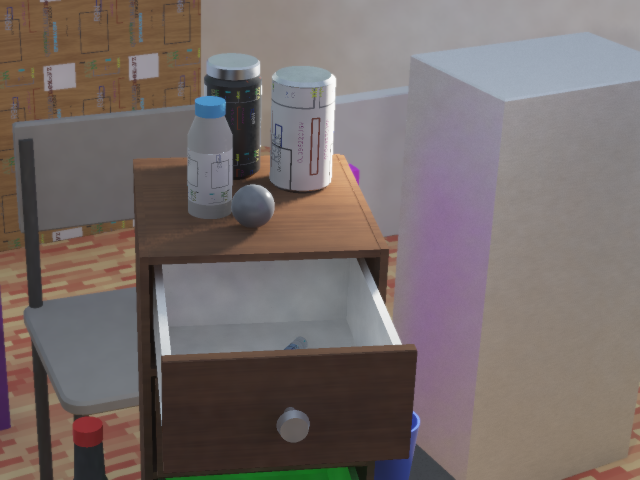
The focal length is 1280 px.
Question: distance camera the point at (383,331)
Answer: 1.16 metres

Question: Need depth of the bottle at (210,160) from the camera.
Answer: 1.25 metres

Question: What distance separates the point at (144,189) from the camera?
Answer: 1.34 metres

Question: What distance is the point at (408,300) from the camera at?
Answer: 2.81 metres

Question: In this picture, how far from the camera is the can at (302,128)?
Answer: 1.31 metres

Question: Depth estimate for the point at (47,366), please.
Answer: 2.39 metres

Question: Depth reading at the ball at (252,206)?
Answer: 1.24 metres

